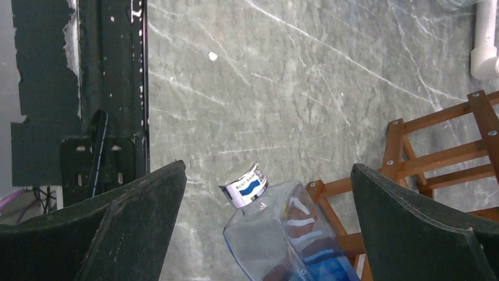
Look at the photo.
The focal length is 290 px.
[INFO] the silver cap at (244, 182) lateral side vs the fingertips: left
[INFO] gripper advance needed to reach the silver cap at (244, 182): 0.9 in
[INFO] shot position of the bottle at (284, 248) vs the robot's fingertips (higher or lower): lower
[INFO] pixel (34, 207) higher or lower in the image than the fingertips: lower
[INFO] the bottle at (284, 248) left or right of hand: right
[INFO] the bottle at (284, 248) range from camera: 8.3 in
